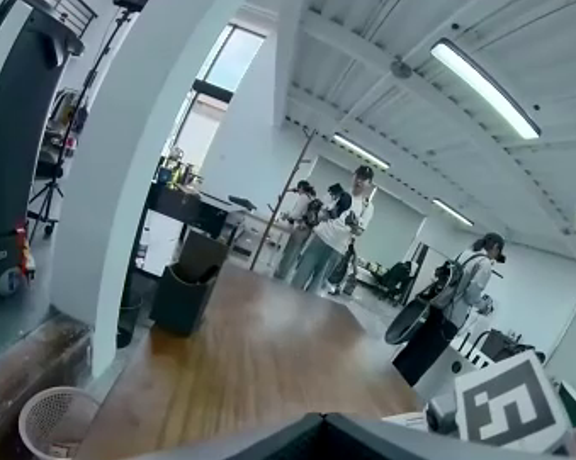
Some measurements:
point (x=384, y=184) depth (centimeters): 407.7
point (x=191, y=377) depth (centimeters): 31.6
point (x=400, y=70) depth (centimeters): 191.8
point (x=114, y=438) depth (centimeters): 18.0
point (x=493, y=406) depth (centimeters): 10.2
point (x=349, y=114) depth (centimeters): 372.6
